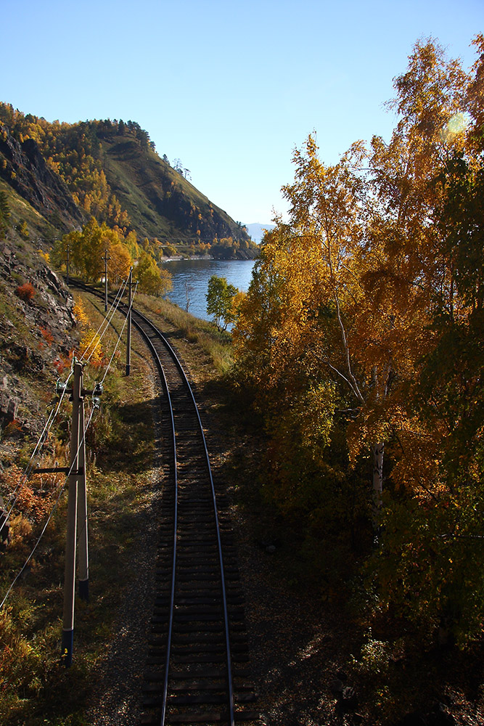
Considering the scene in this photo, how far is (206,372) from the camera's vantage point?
29.5m

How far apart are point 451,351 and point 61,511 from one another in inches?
503

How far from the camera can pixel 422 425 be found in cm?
855

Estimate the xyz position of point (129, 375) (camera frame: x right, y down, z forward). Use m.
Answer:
(-6.98, 0.79, 27.78)

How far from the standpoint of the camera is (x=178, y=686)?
848 centimetres

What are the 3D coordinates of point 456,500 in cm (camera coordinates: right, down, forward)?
(347, 222, 724)

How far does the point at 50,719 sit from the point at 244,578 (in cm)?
526

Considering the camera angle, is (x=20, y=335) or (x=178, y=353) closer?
(x=20, y=335)

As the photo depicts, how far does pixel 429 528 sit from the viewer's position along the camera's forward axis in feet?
23.2

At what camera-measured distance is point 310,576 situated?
11.6 meters

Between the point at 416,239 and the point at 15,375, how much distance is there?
15751 mm

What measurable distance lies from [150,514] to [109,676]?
585 centimetres

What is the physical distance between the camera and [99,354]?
90.1ft

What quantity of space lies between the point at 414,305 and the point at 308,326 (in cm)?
486

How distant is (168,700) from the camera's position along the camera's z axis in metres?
8.16

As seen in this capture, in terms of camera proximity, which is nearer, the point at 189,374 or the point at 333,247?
the point at 333,247

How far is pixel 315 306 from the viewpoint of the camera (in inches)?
493

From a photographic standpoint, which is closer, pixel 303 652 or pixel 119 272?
pixel 303 652

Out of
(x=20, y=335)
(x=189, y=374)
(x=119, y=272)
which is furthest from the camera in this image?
(x=119, y=272)

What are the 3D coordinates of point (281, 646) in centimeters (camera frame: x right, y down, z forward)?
(86, 607, 960)

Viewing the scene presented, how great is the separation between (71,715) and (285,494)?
7.53m

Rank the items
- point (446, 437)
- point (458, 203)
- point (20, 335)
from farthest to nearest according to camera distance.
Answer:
point (20, 335) → point (446, 437) → point (458, 203)

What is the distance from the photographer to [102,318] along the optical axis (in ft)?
134
